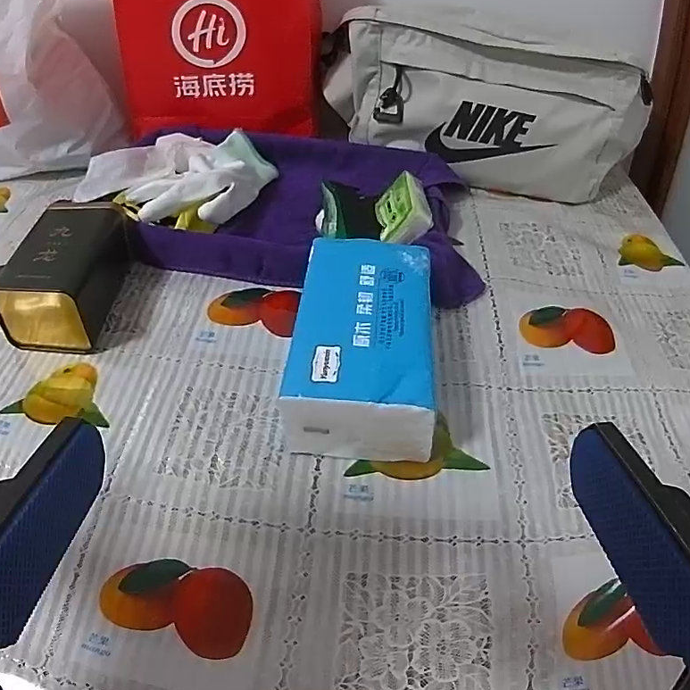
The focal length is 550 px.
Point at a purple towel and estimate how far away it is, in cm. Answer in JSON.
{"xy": [264, 244], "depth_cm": 44.2}
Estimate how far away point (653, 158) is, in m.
0.724
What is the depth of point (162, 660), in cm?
21.4
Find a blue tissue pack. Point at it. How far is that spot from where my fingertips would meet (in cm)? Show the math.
Where the fingertips would meet: at (343, 416), depth ≈ 12.9 cm
Blue tissue pack: at (359, 377), depth ≈ 30.4 cm
Forward = object depth - fingertip depth = 30.4 - 12.9 = 17.5 cm
Right of the fingertips ≈ 1.0 cm
Down from the fingertips ≈ 2.6 cm
Total distance = √(forward² + right² + down²) = √(17.5² + 1.0² + 2.6²) = 17.7 cm
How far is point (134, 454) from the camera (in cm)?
31.7
